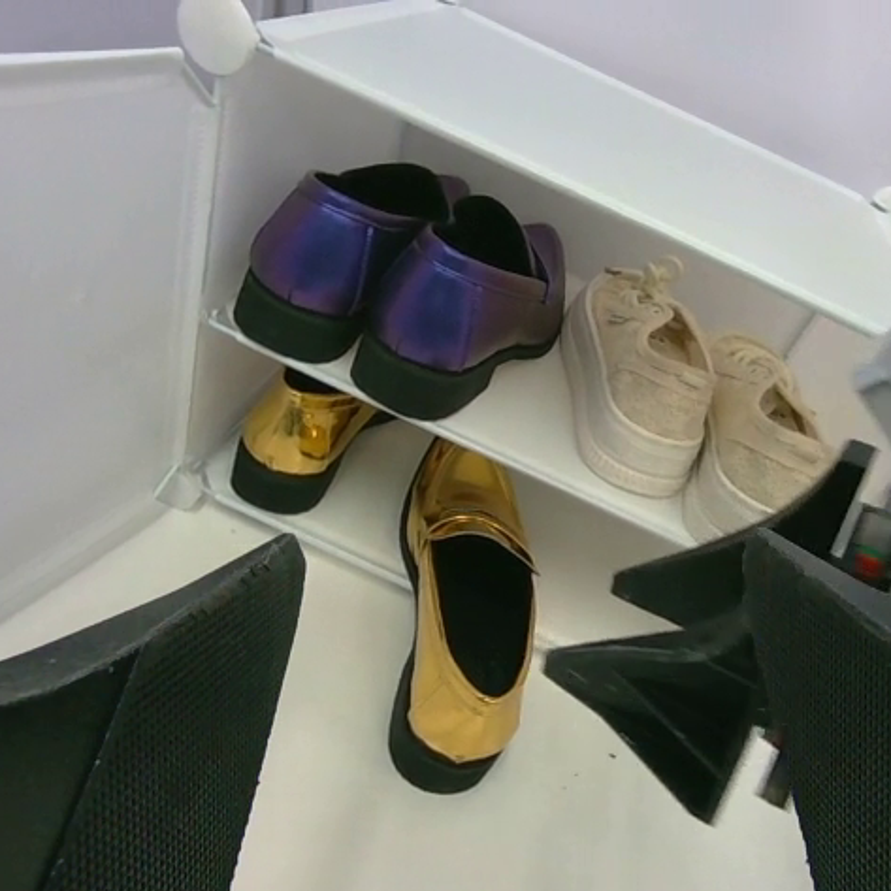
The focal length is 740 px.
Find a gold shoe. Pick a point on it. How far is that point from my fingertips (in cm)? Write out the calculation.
Where the fingertips would meet: at (518, 548), depth ≈ 14.9 cm
Gold shoe: at (464, 611), depth ≈ 44.4 cm
Ahead = object depth - fingertip depth = 44.4 - 14.9 = 29.5 cm
Right of the fingertips ≈ -3.6 cm
Down from the fingertips ≈ 7.5 cm
Straight-line distance = √(ahead² + right² + down²) = √(29.5² + (-3.6)² + 7.5²) = 30.7 cm
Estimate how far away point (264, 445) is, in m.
0.511
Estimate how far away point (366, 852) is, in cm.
40.7
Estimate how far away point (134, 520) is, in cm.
49.4
